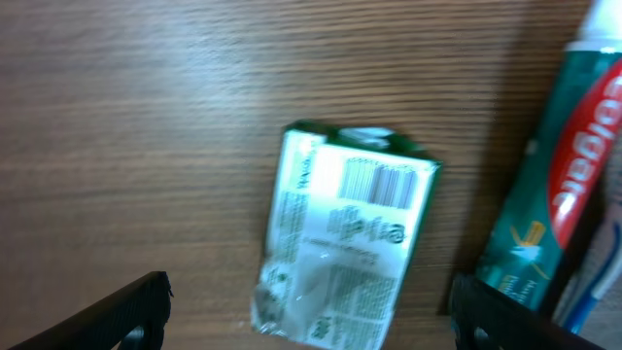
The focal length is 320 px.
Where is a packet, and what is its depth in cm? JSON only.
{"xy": [345, 233], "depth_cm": 11.7}
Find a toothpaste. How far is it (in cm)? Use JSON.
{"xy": [564, 185], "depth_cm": 11.1}
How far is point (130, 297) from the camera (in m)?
0.076
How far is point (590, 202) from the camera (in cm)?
13.0
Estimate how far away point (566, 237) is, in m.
0.120
